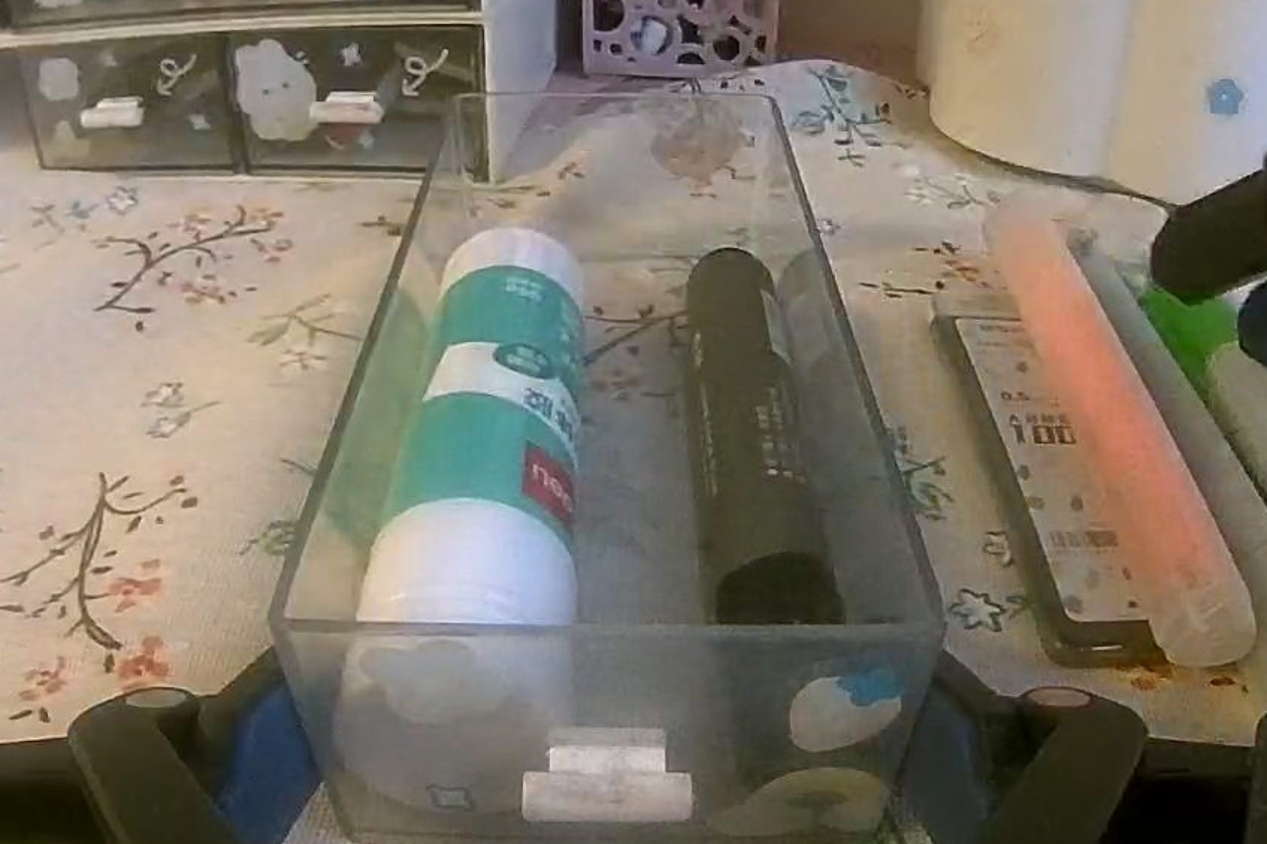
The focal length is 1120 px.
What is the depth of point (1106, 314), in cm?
21.1
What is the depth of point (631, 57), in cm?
36.9
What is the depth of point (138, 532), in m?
0.180
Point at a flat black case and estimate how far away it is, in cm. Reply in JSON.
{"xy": [1045, 475], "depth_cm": 18.9}
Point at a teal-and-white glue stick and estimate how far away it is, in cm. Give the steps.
Pixel: (489, 462)
Edge pixels: (407, 424), (580, 428)
Span in the image = sqrt((580 - 407)**2 + (428 - 424)**2) = 173 px
Physical span ~ 2.5 cm
Distance from the camera = focal length * physical span / span in the image = 1120 * 2.5 / 173 = 16.2 cm
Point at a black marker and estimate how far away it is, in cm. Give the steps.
Pixel: (758, 430)
Edge pixels: (693, 455), (798, 432)
Span in the image = sqrt((798 - 693)**2 + (455 - 432)**2) = 107 px
Physical span ~ 1.7 cm
Distance from the camera = focal length * physical span / span in the image = 1120 * 1.7 / 107 = 17.8 cm
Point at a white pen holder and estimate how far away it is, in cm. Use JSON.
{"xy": [1109, 42], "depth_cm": 27.4}
